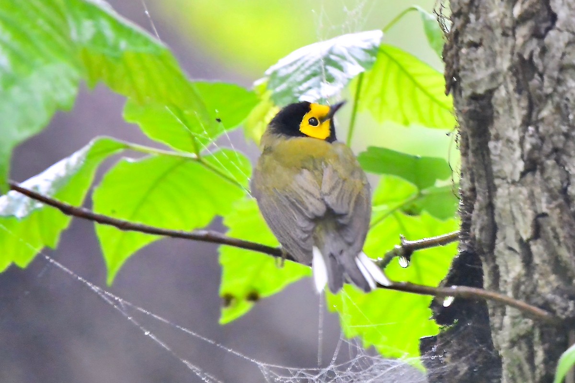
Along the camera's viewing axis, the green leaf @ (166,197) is 50 cm out.
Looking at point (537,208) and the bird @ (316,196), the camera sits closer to point (537,208).
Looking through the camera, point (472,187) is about 40 cm away.
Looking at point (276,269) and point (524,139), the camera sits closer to point (524,139).
